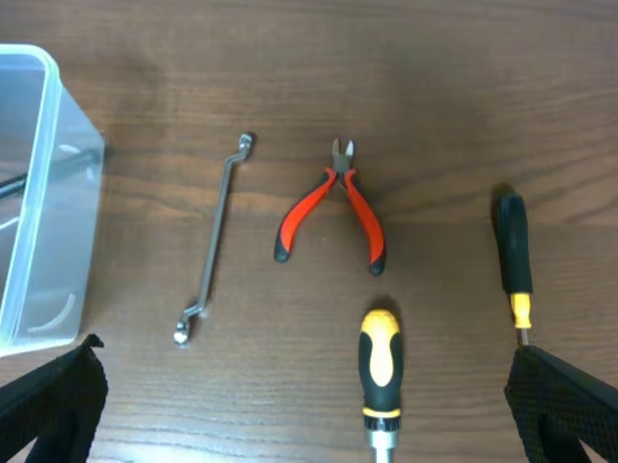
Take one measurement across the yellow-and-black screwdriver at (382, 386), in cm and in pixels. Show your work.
Actual size ≈ 2.4 cm
Edges: (363, 386), (400, 386)
Size in the image = 400 - 363 = 37 px
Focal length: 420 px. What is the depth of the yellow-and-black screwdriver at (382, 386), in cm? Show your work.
Distance = focal length * actual size / size in the image = 420 * 2.4 / 37 = 27.2 cm
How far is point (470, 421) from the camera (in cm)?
28.9
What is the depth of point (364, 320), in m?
0.289
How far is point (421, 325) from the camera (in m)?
0.306
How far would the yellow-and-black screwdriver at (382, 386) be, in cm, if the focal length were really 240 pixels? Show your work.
Distance = focal length * actual size / size in the image = 240 * 2.4 / 37 = 15.6 cm
